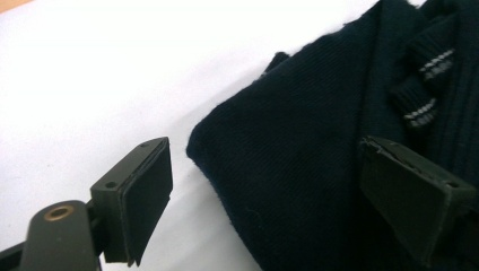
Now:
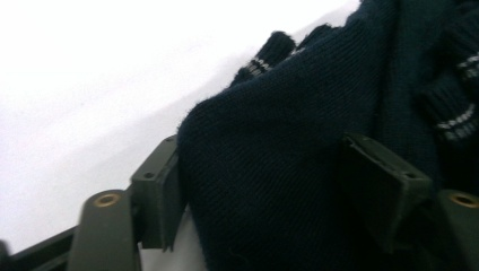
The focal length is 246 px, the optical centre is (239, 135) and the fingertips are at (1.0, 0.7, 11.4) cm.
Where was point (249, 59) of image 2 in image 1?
[260, 73]
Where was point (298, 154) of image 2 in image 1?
[300, 140]
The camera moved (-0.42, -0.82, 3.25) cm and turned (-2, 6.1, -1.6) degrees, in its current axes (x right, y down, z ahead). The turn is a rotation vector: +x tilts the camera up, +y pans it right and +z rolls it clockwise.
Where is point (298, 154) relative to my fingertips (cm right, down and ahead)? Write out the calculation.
Same point in image 1: (300, 140)
Lens distortion: small
Corrected for the turn = (300, 140) rotated by (2, -6.1, 1.6) degrees = (273, 133)
Shift in x = 273 − 298 = -25 px
Pixels from centre = 273 − 239 = 34 px
Depth = (focal length × move right − pixels from centre × move ahead) ÷ shift = (246 × (-0.42) − 34 × 3.25) ÷ (-25) = (-103.32 − 110.5) ÷ (-25) = -213.82 ÷ (-25) = 8.6 cm
Right of the camera = (x − centre x) × depth ÷ focal length = (298 − 239) × 8.6 ÷ 246 = 2.1 cm
Down from the camera = (y − centre y) × depth ÷ focal length = (154 − 135) × 8.6 ÷ 246 = 0.7 cm
From the fingertips = (right, down, depth) − fingertips = (2.1, 0.7, 8.6) − (1.0, 0.7, 11.4) = (1.1, 0.0, -2.8) cm
Between the fingers? maybe
